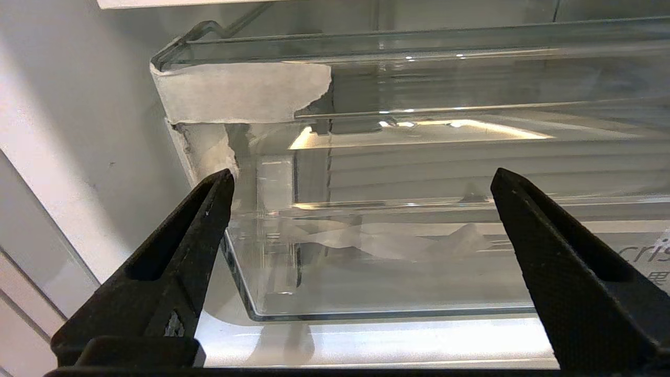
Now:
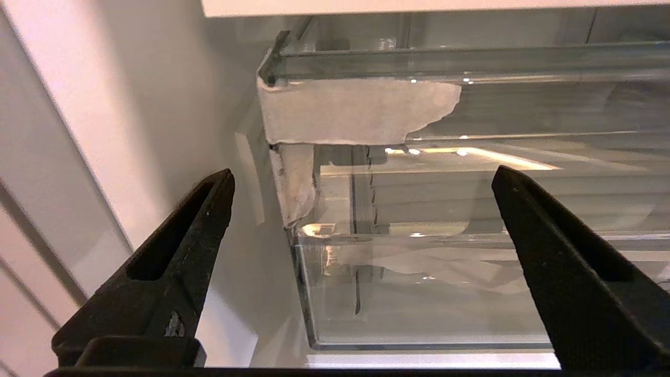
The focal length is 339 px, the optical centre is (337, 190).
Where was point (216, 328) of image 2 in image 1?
hidden
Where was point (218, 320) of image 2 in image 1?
hidden
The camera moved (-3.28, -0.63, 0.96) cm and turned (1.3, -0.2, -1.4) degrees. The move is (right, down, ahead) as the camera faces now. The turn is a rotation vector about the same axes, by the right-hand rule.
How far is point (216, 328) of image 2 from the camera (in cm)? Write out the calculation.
Same point in image 1: hidden, so can't triangulate
Depth by eye ≈ 13.3 cm
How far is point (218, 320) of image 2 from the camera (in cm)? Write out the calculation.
Same point in image 1: hidden, so can't triangulate
Depth by eye ≈ 13.2 cm
